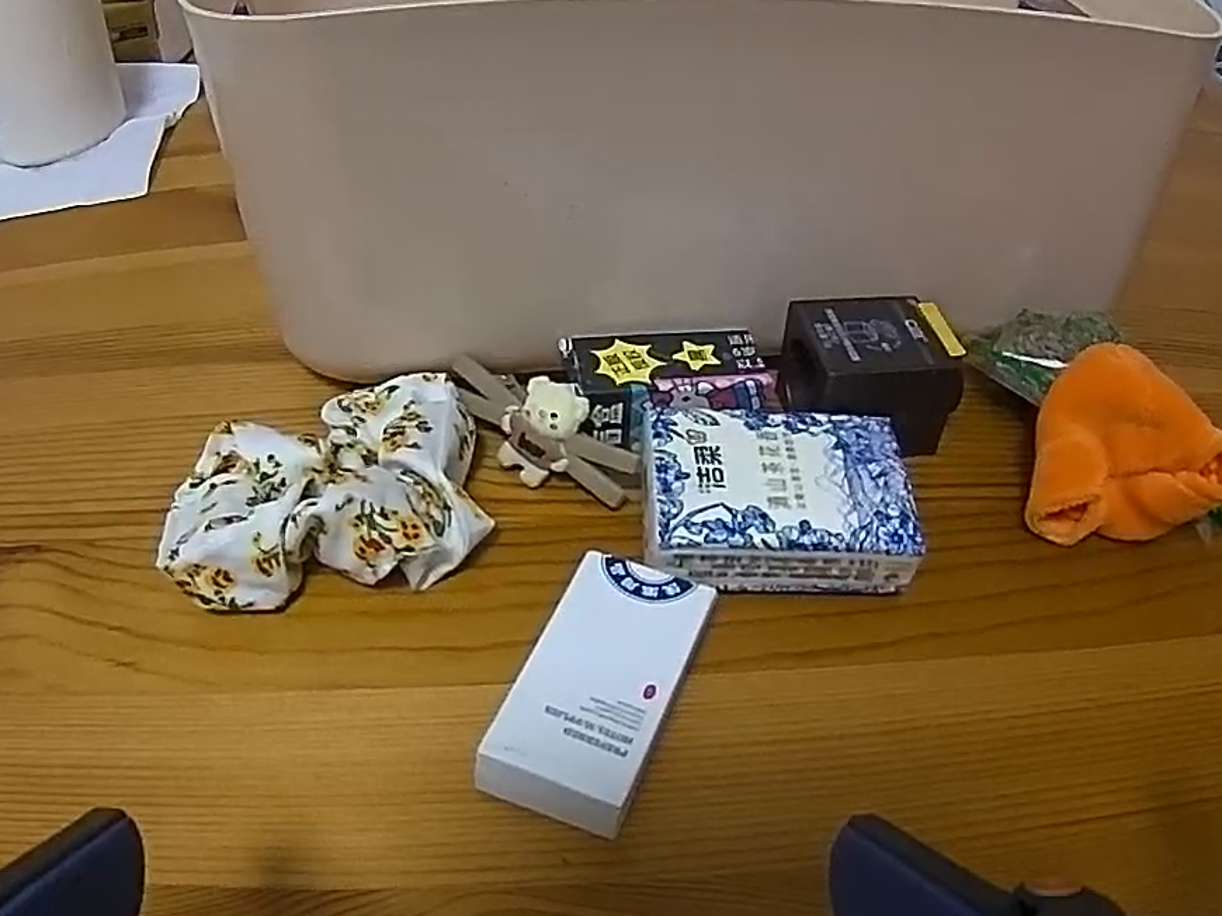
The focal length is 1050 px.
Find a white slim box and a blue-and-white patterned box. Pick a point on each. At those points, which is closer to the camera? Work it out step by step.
White slim box: at (599, 691), depth ≈ 21.2 cm
Blue-and-white patterned box: at (781, 500), depth ≈ 23.5 cm
Depths: 21.2 < 23.5
Closer to the camera: white slim box
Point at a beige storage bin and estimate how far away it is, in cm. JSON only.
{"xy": [701, 120], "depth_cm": 22.6}
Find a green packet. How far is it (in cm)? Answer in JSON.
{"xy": [1035, 340], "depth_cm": 26.8}
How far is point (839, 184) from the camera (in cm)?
24.3
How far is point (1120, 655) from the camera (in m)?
0.228
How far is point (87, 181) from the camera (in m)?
0.406
